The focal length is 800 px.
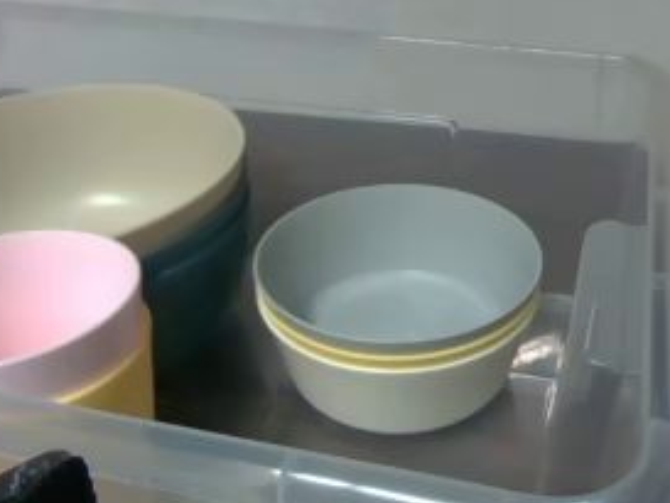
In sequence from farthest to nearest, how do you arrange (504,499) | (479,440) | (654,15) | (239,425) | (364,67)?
(654,15)
(364,67)
(239,425)
(479,440)
(504,499)

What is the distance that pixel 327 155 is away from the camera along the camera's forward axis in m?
0.413

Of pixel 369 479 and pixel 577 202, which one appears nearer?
pixel 369 479

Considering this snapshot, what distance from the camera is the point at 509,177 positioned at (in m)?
0.381

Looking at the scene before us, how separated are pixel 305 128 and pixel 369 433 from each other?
158 mm

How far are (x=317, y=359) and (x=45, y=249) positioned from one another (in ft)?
0.322

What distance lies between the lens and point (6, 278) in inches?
10.95

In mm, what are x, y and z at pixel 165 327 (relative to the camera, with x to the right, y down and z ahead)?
(-66, 30, 334)

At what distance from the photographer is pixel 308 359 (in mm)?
299

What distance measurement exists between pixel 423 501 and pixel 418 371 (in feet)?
0.489

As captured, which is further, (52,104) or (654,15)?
(654,15)

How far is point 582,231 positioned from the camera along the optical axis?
14.86 inches

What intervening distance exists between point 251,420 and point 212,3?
0.375 metres

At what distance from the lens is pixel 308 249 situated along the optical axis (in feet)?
1.204

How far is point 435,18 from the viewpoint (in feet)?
1.851

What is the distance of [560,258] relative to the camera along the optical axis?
1.272 ft

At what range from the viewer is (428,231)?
37.4 cm

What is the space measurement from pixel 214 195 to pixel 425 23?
0.300 metres

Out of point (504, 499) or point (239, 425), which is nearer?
point (504, 499)

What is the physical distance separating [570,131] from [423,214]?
7.9 centimetres

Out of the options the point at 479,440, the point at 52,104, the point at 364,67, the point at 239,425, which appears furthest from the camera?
the point at 52,104

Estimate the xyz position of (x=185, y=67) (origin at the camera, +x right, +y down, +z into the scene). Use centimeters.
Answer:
(-7.3, -9.3, 41.6)

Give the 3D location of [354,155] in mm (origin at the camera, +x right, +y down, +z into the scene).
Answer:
(11, -49, 407)
